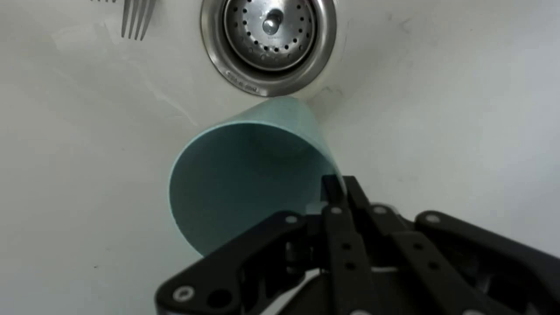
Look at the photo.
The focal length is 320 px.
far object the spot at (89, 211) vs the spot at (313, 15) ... the spot at (89, 211)
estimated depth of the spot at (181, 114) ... 31.5 centimetres
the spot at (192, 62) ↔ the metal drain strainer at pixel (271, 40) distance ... 7.5 centimetres
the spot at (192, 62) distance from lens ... 29.6 centimetres
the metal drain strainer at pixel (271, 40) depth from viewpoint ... 28.9 centimetres
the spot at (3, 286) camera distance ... 32.6 centimetres
